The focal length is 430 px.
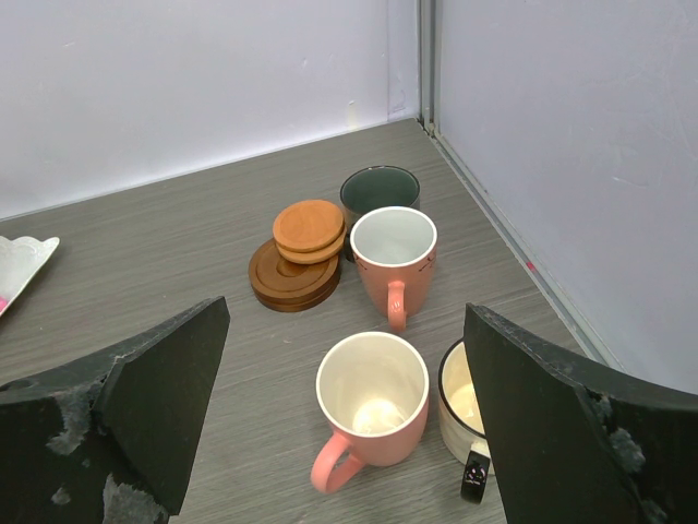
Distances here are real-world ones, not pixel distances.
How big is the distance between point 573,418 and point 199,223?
60.5cm

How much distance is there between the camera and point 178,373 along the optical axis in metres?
0.110

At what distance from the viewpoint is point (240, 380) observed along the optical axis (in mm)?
434

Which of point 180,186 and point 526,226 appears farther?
point 180,186

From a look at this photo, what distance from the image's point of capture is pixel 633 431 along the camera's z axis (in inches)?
2.39

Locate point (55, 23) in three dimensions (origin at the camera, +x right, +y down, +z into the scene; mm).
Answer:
(-389, -313, 557)

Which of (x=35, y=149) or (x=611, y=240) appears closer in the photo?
(x=611, y=240)

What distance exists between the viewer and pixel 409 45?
2.278 ft

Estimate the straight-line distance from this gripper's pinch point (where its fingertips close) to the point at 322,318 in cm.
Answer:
33.0

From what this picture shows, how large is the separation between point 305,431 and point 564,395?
0.347 m

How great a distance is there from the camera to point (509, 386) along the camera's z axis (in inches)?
4.18

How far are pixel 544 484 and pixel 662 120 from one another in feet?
1.102

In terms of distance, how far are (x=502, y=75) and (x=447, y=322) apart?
0.305 metres

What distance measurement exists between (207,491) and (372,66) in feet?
2.100

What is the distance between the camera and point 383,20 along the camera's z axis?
65.7cm

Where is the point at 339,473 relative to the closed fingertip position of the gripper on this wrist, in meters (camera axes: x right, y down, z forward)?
(-0.005, 0.134, 0.157)

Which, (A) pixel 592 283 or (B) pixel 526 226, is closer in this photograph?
(A) pixel 592 283

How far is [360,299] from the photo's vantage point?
48.5cm

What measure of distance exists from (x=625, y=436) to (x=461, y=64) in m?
0.631

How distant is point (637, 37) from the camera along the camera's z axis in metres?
0.318

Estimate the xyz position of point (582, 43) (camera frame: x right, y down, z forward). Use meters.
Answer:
(0.205, -0.192, 0.372)

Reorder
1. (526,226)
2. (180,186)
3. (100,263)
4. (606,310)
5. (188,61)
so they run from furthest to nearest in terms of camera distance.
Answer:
(180,186), (188,61), (100,263), (526,226), (606,310)

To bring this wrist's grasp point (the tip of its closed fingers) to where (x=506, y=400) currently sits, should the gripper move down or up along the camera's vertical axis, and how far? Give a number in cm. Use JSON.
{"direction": "down", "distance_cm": 1.7}

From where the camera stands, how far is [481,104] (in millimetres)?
576

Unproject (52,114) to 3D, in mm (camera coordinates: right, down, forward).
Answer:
(-443, -219, 628)

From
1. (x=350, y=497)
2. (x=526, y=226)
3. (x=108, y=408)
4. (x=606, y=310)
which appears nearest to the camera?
(x=108, y=408)

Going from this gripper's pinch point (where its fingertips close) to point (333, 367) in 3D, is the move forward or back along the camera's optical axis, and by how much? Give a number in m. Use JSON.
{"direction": "forward", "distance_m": 0.176}
